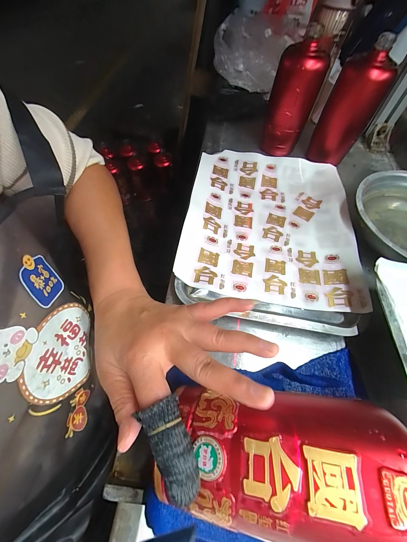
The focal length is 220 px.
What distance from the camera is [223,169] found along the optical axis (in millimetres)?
431

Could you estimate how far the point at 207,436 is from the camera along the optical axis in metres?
0.14

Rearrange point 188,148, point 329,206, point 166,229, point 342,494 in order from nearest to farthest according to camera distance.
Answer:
point 342,494 < point 329,206 < point 166,229 < point 188,148

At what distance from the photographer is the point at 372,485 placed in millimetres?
114

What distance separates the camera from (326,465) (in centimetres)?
12.2

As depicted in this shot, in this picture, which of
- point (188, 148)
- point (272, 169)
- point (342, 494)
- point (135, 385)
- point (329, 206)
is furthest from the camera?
point (188, 148)

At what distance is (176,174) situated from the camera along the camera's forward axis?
86.4 cm

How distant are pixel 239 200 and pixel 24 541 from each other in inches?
19.76

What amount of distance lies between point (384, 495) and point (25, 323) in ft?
0.81

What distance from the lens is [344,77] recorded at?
37.5cm

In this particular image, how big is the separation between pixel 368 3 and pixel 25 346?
50.07 inches

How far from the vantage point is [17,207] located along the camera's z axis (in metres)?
0.18

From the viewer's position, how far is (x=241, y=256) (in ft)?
1.12

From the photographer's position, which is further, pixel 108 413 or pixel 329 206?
pixel 329 206

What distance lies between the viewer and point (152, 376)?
0.16m

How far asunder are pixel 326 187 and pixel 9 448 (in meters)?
0.53

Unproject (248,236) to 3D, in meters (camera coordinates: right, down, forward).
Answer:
(0.075, -0.057, 0.363)

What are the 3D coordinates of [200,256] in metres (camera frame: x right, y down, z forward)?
(-0.005, -0.021, 0.328)

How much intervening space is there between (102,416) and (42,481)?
0.246ft

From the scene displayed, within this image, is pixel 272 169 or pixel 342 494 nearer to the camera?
pixel 342 494

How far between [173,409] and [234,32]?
782 millimetres

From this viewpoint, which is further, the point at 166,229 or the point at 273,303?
the point at 166,229

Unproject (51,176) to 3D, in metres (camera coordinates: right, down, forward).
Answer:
(-0.140, -0.088, 0.203)
